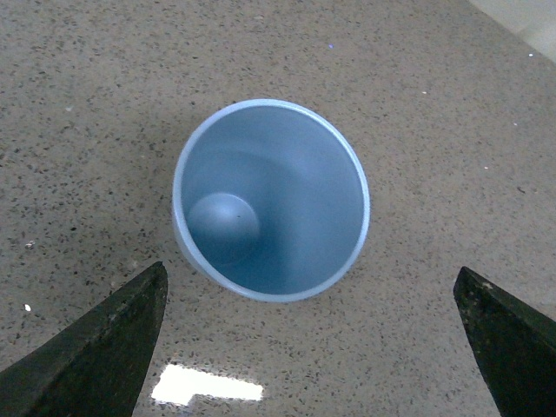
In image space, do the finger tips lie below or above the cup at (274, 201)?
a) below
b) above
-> a
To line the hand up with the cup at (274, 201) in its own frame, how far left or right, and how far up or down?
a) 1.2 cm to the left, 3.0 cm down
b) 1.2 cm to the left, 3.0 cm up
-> a
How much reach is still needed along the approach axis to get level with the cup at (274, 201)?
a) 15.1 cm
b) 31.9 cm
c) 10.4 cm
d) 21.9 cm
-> c
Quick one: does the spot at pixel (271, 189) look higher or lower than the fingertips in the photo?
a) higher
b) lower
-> a
